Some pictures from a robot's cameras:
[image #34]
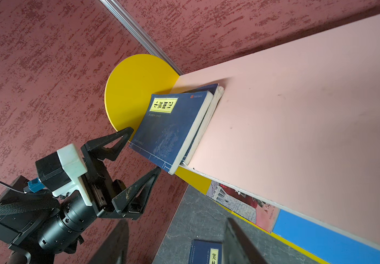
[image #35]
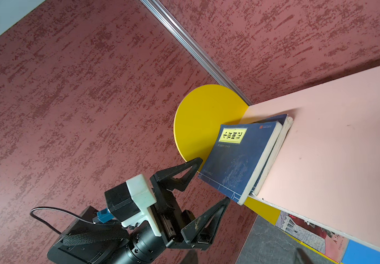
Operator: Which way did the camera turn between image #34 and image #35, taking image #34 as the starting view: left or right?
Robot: left
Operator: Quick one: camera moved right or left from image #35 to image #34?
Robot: right
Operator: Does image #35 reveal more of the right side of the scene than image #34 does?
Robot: no
